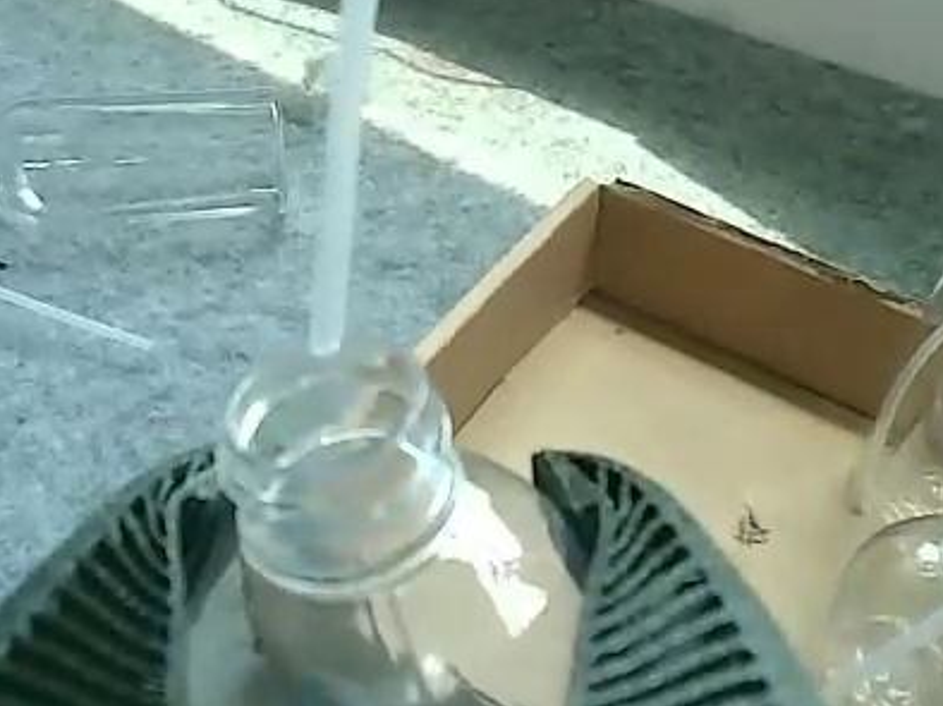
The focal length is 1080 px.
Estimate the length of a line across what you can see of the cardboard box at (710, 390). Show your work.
Real span ~ 10.8 cm
Endpoints: (503, 261), (846, 475)
Apparent span = sqrt((846 - 503)**2 + (475 - 261)**2) = 404 px
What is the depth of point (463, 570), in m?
0.109
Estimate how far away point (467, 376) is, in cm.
28.2
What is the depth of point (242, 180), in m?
0.373
